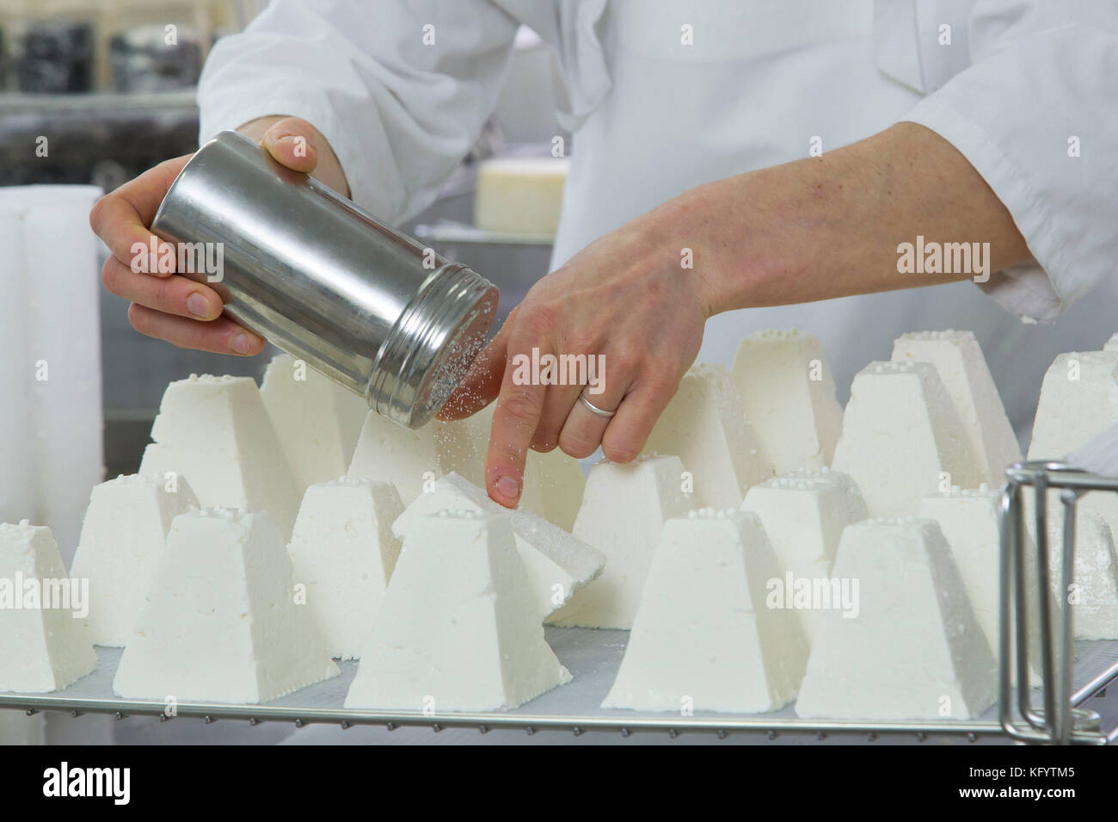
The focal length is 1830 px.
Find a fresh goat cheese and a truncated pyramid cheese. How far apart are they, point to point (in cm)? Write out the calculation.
Fresh goat cheese: at (457, 624), depth ≈ 79.2 cm
Truncated pyramid cheese: at (223, 617), depth ≈ 80.8 cm
Offset across the image ≈ 10.5 cm
Depth offset = 80.8 - 79.2 = 1.6 cm
Straight-line distance = √(offset across the image² + depth offset²) = √(10.5² + 1.6²) = 10.6 cm
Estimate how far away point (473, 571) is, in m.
0.794
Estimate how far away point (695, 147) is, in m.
1.205
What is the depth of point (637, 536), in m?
0.898
